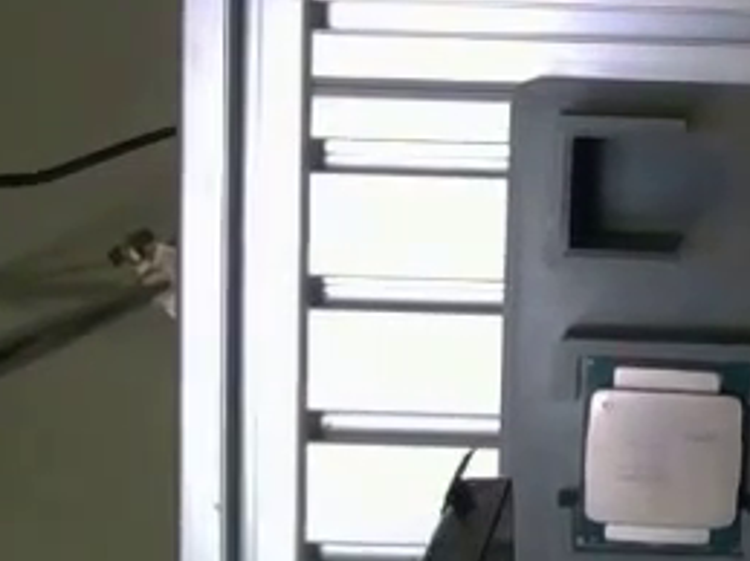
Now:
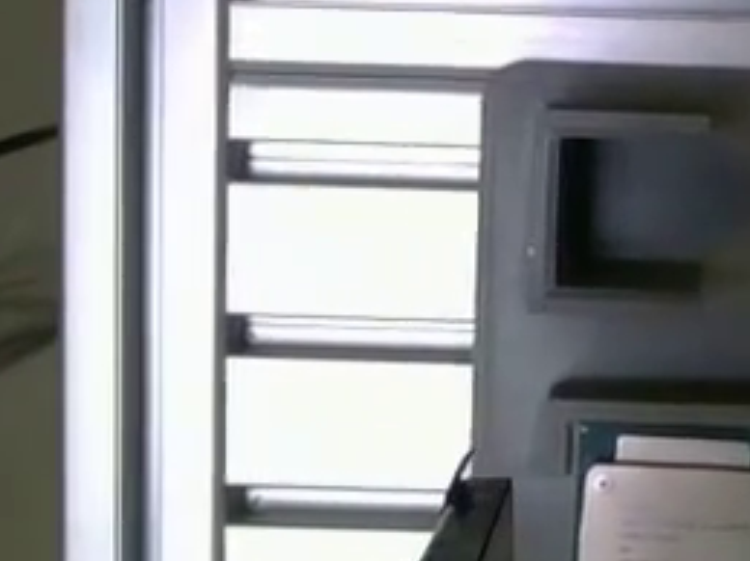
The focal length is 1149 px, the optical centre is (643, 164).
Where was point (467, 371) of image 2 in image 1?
[498, 321]
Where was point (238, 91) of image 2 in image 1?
[318, 100]
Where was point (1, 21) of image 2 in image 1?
[33, 23]
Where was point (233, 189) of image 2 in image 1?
[313, 177]
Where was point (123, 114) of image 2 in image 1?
[227, 117]
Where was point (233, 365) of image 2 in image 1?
[313, 317]
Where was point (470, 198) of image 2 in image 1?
[501, 183]
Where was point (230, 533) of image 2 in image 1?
[310, 450]
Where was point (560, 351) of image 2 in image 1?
[572, 301]
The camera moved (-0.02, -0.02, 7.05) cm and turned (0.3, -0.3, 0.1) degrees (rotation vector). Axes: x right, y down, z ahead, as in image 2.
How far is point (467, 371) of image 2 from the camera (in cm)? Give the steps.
Match in image 1: (498, 321)
Lens distortion: small
With the camera's turn undone = (498, 321) rotated by (-0.3, 0.3, -0.1) degrees = (504, 327)
Shift in y = 327 − 371 = -44 px
Pixels from centre = 327 − 164 = 163 px
Depth = (focal length × move down − pixels from centre × move ahead) / shift = (1149 × (-0.02) − 163 × 7.05) / (-44) = (-22.98 − 1149.15) / (-44) = -1172.13 / (-44) = 26.6 cm
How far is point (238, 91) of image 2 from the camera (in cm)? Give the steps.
Match in image 1: (318, 100)
Lens distortion: small
With the camera's turn undone = (318, 100) rotated by (-0.3, 0.3, -0.1) degrees = (324, 107)
Shift in x = 324 − 238 = 86 px
Pixels from centre = 324 − 643 = -319 px
Depth = (focal length × move right − pixels from centre × move ahead) / shift = (1149 × (-0.02) − (-319) × 7.05) / 86 = (-22.98 − (-2248.95)) / 86 = 2225.97 / 86 = 25.9 cm
